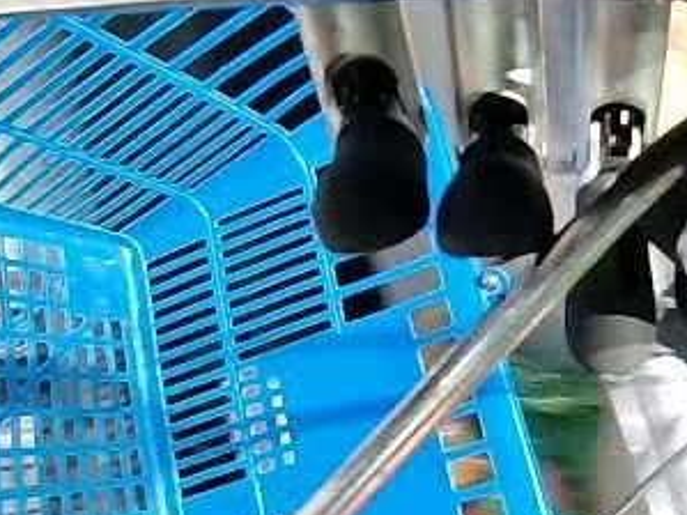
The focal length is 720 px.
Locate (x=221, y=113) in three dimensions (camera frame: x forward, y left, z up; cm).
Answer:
(37.6, 5.6, 6.8)

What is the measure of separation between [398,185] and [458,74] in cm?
2.3

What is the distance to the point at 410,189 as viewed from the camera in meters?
0.121

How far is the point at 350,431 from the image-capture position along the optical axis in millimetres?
368

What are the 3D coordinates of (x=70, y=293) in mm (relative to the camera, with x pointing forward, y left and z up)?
(383, 127, -19)

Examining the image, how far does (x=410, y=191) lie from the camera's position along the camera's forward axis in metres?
0.121

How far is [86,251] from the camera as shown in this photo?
0.400 m

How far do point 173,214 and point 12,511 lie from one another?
0.560 feet

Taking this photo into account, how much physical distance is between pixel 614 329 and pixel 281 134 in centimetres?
29.6

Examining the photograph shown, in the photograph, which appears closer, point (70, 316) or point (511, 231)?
point (511, 231)

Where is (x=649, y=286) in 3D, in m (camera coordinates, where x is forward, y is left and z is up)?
(0.120, -0.054, -0.005)

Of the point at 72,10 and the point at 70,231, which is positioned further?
the point at 70,231

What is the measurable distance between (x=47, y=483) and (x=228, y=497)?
8.8 cm

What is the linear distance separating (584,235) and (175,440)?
35.4 cm

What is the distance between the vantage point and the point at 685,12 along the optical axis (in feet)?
0.348

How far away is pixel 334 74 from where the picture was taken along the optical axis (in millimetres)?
127

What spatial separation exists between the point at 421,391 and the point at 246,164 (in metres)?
0.327

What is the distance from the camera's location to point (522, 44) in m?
0.117

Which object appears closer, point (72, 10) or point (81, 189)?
point (72, 10)

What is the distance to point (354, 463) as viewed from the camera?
10.5 cm

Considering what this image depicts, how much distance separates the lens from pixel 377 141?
12.2 cm
